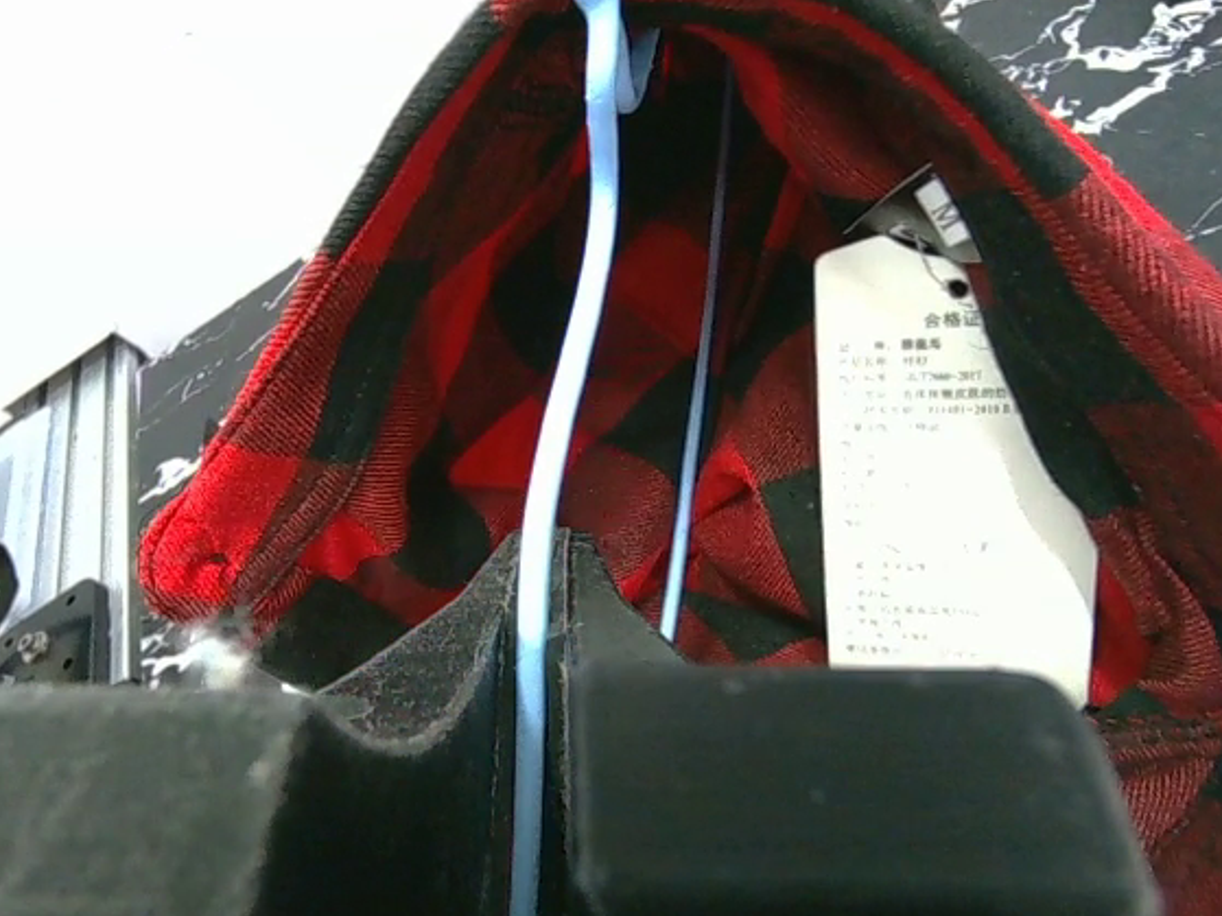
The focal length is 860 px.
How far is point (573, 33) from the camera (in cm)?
11.7
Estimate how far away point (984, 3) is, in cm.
40.1
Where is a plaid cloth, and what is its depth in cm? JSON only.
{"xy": [363, 466], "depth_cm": 16.1}
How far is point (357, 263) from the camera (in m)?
0.13
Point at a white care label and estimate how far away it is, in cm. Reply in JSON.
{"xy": [958, 549], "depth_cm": 14.8}
